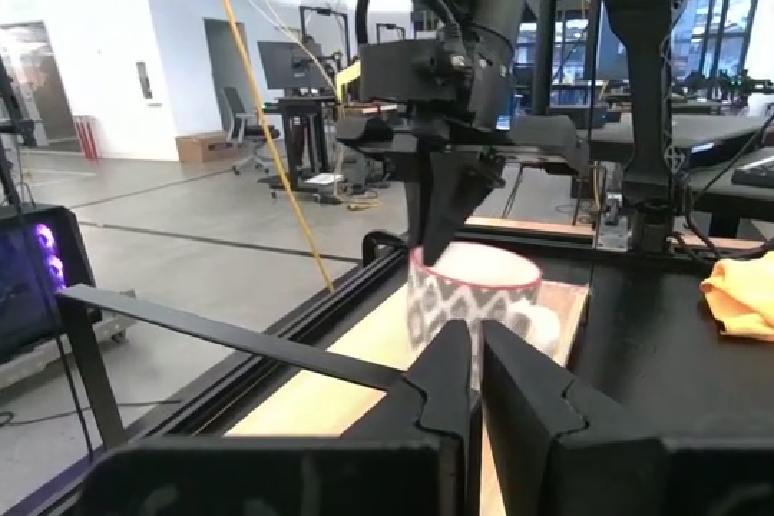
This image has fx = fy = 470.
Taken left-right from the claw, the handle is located 0.049 m right.
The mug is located 0.149 m from the end effector's fingertips.
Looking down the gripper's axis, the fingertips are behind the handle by 0.152 m.
